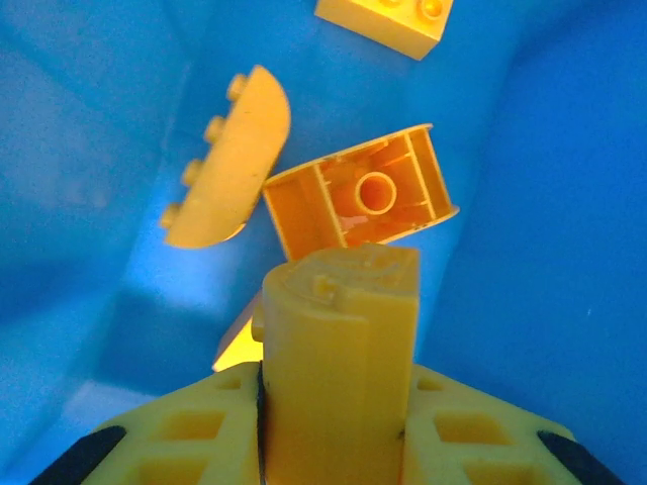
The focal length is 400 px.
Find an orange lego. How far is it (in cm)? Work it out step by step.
Pixel: (378, 191)
Edge pixels: (275, 226), (440, 171)
Size in the image = sqrt((440 - 275)^2 + (226 - 171)^2) = 174 px
True size ≈ 5.9 cm
Distance from the camera = focal length * true size / size in the image = 400 * 5.9 / 174 = 13.6 cm
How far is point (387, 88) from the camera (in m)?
0.162
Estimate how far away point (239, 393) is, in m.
0.074
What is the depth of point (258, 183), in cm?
12.4
